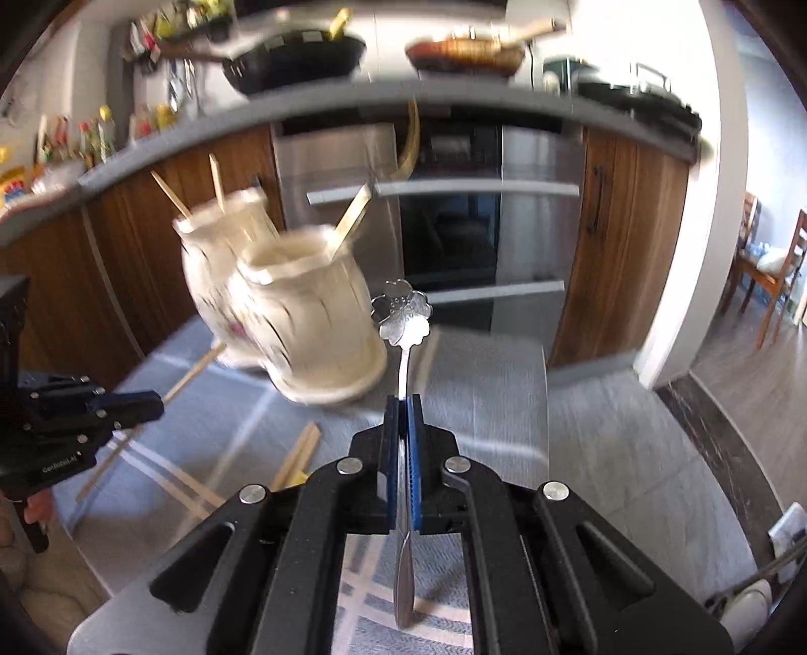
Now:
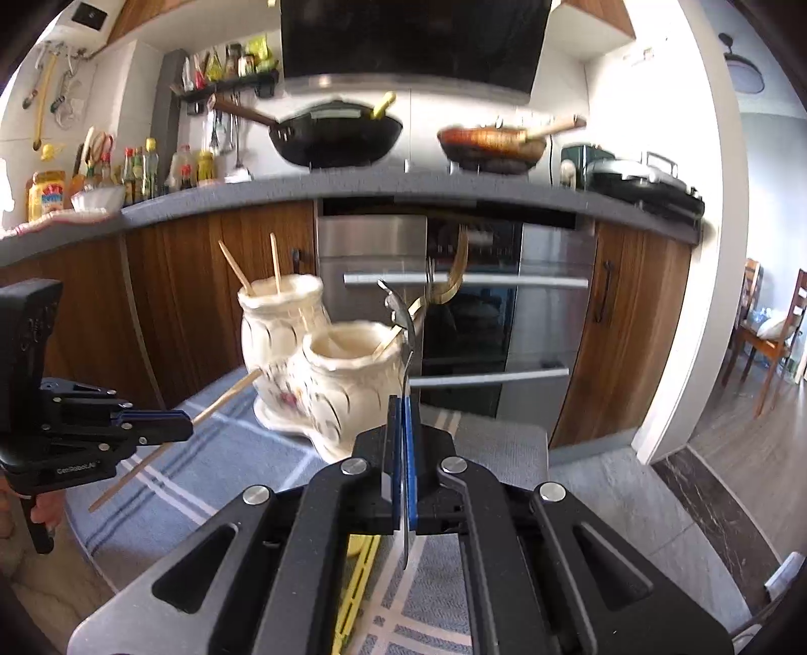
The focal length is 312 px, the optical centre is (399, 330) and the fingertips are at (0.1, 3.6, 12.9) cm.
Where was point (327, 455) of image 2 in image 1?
[286, 388]
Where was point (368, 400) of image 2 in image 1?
[315, 316]
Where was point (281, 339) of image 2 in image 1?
[219, 260]
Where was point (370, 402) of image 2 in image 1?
[317, 318]
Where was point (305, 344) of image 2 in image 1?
[239, 259]
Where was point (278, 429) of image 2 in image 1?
[236, 365]
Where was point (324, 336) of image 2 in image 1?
[269, 251]
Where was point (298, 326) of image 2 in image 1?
[238, 244]
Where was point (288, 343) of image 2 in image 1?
[226, 264]
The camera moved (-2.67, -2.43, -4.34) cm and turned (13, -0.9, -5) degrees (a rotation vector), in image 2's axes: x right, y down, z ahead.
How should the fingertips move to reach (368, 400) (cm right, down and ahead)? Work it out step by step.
Match in image 1: (315, 316)
Lens distortion: small
With the camera's turn undone = (315, 316) rotated by (-13, 0.9, 5) degrees = (318, 380)
Disparity in x = 318 - 368 = -50 px
Pixels from centre = 318 - 399 = -81 px
Depth = (focal length * move right - pixels from centre * move ahead) / disparity = (312 * (-2.67) - (-81) * (-4.34)) / (-50) = (-833.04 - 351.54) / (-50) = -1184.58 / (-50) = 23.7 cm
Right of the camera = (x - centre x) * depth / focal length = (368 - 399) * 23.7 / 312 = -2.4 cm
Down from the camera = (y - centre y) * depth / focal length = (400 - 330) * 23.7 / 312 = 5.3 cm
From the fingertips = (right, down, depth) - fingertips = (-2.4, 5.3, 23.7) - (0.1, 3.6, 12.9) = (-2.5, 1.7, 10.8) cm
Between the fingers? no
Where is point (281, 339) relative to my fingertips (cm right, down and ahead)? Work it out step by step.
Match in image 1: (219, 260)
Lens distortion: too large to triangulate
Depth: about 25.3 cm
Right of the camera: about -10.1 cm
Down from the camera: about 0.8 cm
From the fingertips = (right, down, depth) - fingertips = (-10.1, 0.8, 25.3) - (0.1, 3.6, 12.9) = (-10.2, -2.8, 12.4) cm
Between the fingers? no
